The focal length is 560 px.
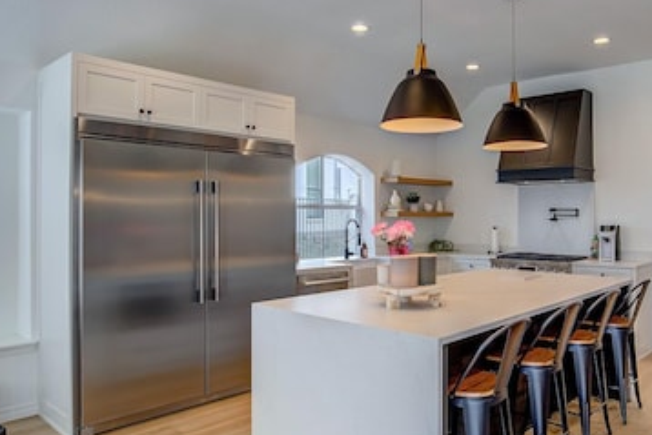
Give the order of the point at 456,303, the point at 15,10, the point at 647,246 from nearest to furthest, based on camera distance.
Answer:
the point at 456,303
the point at 15,10
the point at 647,246

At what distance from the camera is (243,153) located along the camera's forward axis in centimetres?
449

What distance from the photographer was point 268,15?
4404 millimetres

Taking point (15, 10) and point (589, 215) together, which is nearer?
point (15, 10)

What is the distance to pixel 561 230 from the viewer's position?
6.06m

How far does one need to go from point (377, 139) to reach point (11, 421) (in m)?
4.35

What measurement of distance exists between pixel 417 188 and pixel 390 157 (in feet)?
2.17

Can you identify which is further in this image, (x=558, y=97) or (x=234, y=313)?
(x=558, y=97)

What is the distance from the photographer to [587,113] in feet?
18.5

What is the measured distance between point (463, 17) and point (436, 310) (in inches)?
105

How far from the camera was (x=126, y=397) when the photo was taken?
13.0ft

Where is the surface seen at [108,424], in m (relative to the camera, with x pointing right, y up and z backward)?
(-1.38, -1.35, -3.90)

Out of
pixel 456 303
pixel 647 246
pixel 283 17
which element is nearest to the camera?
pixel 456 303

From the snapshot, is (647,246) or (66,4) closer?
(66,4)

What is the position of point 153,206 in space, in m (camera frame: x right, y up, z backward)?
(-1.15, 0.08, -4.04)

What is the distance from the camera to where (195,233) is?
4.22 meters

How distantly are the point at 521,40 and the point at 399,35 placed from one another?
114 cm

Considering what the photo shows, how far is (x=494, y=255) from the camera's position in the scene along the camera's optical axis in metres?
6.29

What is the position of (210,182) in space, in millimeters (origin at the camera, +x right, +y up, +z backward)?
(-831, 262, -4312)

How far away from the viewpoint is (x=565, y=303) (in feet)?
9.68

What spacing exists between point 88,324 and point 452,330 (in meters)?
2.50

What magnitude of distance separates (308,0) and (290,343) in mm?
2548

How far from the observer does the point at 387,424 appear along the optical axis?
7.89ft
